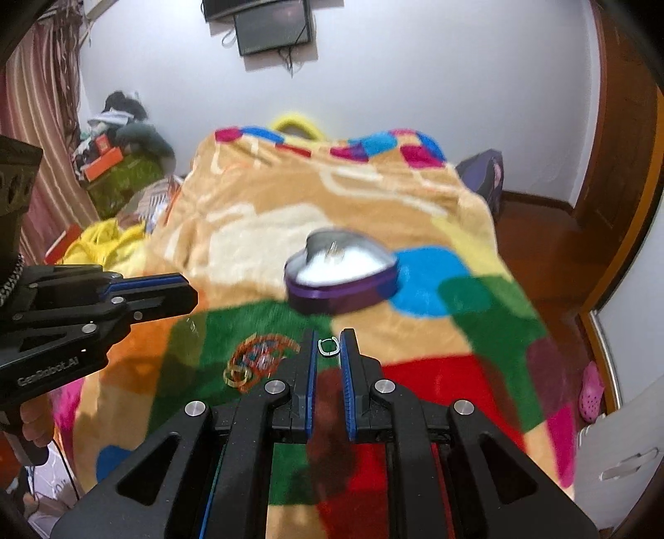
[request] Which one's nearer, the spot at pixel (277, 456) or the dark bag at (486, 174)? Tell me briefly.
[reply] Should be the spot at pixel (277, 456).
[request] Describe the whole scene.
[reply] A black gripper is held over a surface covered by a colourful blanket, with an open purple-rimmed container and a small pile of bangles or beaded jewellery on it. Behind it are a pale wall, a heap of clothes and other items on the left, and a brown wooden door on the right. Part of another black gripper and some fingers show at the left edge.
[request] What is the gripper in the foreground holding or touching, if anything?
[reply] It is holding a small silver-coloured ring between the tips of its jaws.
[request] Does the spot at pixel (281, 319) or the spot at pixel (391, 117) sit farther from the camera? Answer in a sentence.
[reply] The spot at pixel (391, 117), it's more distant.
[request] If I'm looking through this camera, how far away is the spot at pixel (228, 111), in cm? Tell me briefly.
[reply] Maybe 125.4 cm.
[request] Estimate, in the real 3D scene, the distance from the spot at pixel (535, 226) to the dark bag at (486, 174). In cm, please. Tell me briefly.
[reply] Approximately 54.9 cm.
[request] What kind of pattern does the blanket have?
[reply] It has large, irregular patches of bright colours such as red, green, blue, orange and tan.
